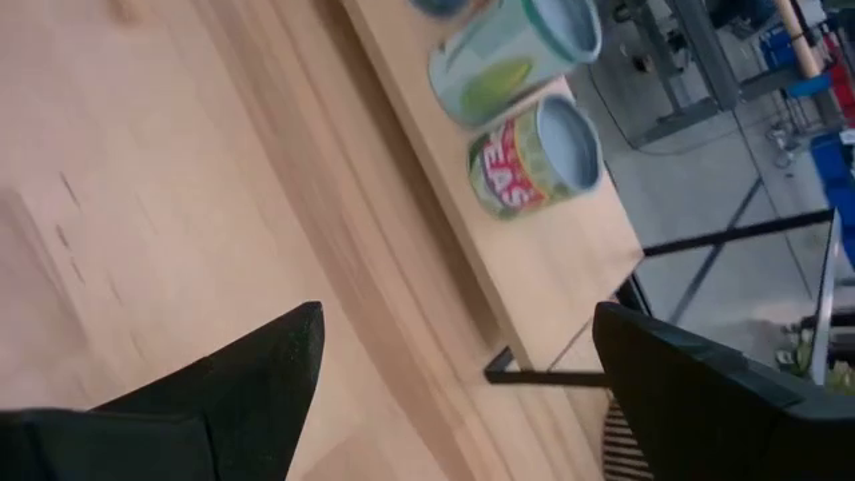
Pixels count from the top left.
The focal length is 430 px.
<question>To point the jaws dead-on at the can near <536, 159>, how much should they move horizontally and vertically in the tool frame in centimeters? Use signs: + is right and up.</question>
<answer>+5.2, +1.4</answer>
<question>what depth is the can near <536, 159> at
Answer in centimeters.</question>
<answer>24.2</answer>
